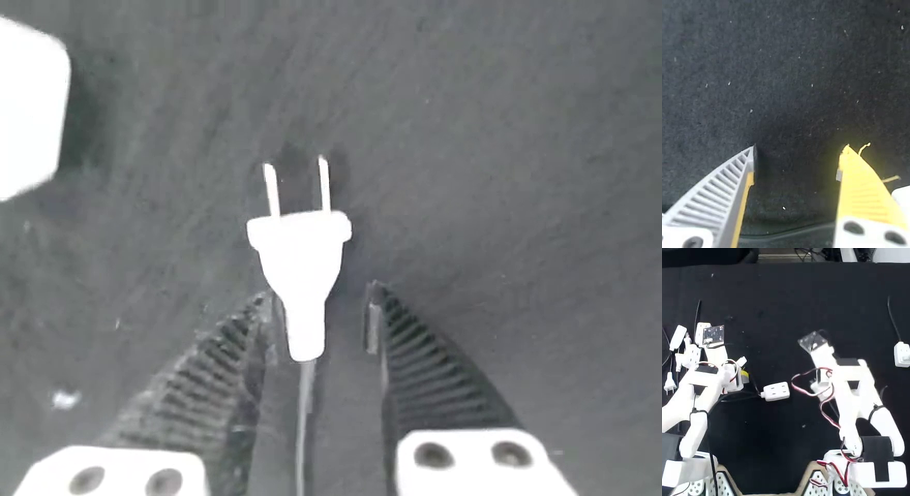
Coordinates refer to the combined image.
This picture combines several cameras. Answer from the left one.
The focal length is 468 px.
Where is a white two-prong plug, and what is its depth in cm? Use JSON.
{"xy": [301, 252], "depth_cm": 11.0}
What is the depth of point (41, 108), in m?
0.10
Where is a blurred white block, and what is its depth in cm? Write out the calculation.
Position in the image: (23, 108)
Edge pixels: (35, 29), (35, 187)
Size in pixels = 187 − 29 = 158 px
Actual size ≈ 3.4 cm
Depth = focal length × actual size / size in pixels = 468 × 3.4 / 158 = 10.1 cm
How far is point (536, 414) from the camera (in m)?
0.15
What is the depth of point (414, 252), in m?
0.12
